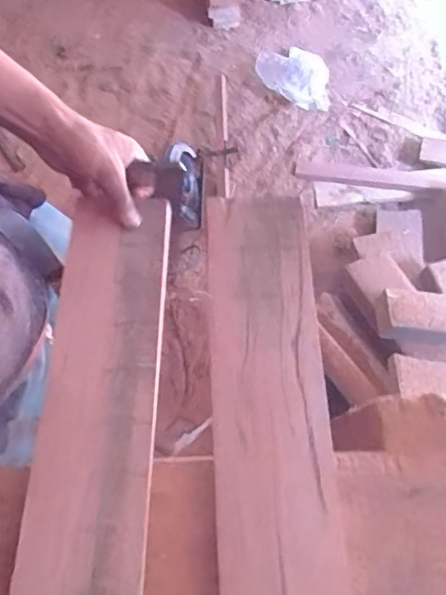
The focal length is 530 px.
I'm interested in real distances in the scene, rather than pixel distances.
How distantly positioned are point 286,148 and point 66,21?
801mm

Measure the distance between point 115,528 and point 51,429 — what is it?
97 mm

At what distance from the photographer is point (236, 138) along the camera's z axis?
141.8cm

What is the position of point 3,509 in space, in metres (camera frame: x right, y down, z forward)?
(-0.194, 0.182, 0.477)

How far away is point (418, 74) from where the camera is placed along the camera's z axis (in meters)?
1.438

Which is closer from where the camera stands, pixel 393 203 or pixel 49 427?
pixel 49 427

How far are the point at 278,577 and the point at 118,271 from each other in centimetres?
29.7

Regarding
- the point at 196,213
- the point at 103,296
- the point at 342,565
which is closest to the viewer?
the point at 342,565

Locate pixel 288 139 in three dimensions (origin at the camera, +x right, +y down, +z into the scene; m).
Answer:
(0.170, -0.421, 1.381)

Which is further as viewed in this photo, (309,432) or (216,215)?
(216,215)

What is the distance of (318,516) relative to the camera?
465 millimetres

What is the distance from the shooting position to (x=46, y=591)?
1.430 ft

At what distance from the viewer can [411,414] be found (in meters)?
0.533

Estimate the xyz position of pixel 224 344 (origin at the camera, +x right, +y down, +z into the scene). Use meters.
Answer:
(0.000, 0.041, 0.507)

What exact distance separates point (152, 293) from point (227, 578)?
0.814ft

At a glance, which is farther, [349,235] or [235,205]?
[349,235]

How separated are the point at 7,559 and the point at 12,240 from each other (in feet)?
0.884

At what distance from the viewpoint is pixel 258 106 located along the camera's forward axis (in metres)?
1.451

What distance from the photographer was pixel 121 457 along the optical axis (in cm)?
47.0

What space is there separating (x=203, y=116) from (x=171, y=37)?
32.3cm

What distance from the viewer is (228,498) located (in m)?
0.466

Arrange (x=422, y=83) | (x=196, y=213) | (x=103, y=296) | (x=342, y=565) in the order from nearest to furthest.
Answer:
(x=342, y=565) → (x=103, y=296) → (x=196, y=213) → (x=422, y=83)

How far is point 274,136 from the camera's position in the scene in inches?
55.05
